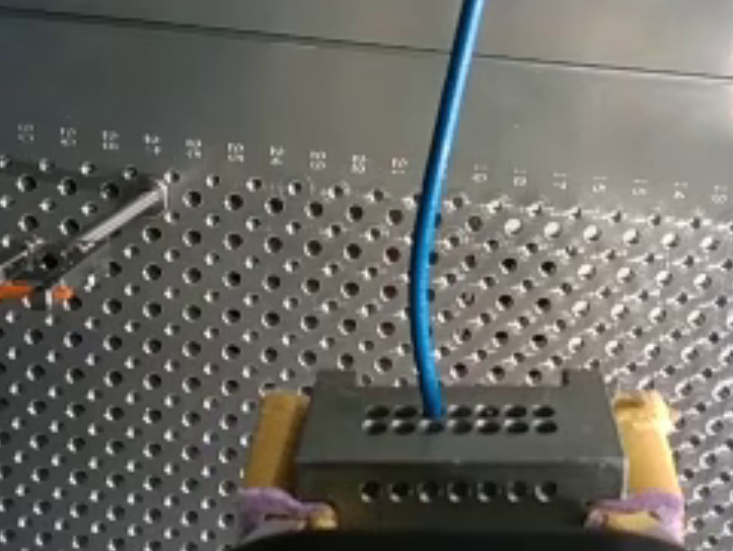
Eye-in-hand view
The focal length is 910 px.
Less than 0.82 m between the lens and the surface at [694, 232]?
Yes.
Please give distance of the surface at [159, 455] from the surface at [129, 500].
3.4 cm.
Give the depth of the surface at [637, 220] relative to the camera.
44.8 cm.
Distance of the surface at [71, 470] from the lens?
51.1 cm.
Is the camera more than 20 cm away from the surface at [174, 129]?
Yes.
